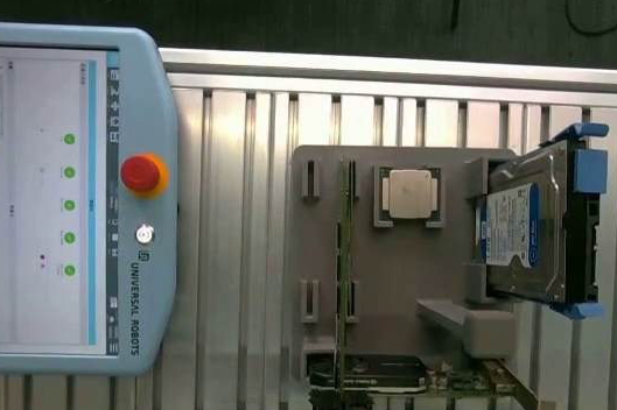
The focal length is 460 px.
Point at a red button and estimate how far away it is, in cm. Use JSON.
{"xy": [144, 172], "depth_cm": 36.6}
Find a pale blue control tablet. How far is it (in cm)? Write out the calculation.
Position in the image: (55, 199)
Edge pixels: (63, 26), (63, 373)
Size in pixels = 373 - 26 = 347 px
Real size: about 29.2 cm
Distance = focal length * real size / size in pixels = 460 * 29.2 / 347 = 38.7 cm
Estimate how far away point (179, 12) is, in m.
1.232
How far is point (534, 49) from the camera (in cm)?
128.3
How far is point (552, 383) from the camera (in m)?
0.440
